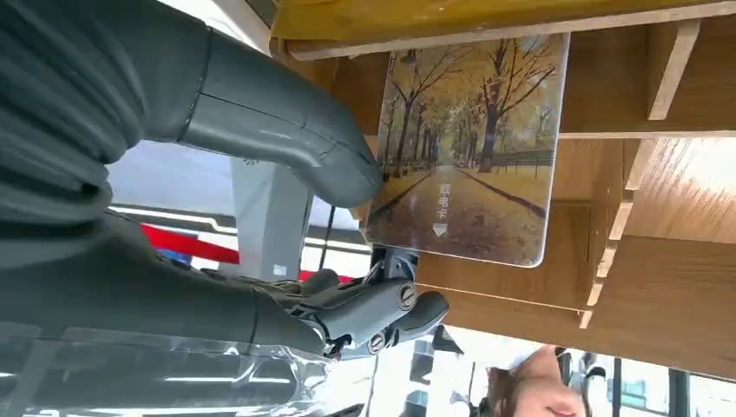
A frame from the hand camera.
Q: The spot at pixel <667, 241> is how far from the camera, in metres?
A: 0.196 metres.
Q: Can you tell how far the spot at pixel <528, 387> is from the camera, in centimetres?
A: 76.7 centimetres.
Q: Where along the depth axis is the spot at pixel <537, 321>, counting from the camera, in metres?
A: 0.203 metres.
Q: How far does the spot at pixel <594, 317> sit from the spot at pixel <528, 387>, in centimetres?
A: 68.3 centimetres.
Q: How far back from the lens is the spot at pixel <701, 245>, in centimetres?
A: 18.9 centimetres.
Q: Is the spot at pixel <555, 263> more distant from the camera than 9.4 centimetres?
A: Yep.
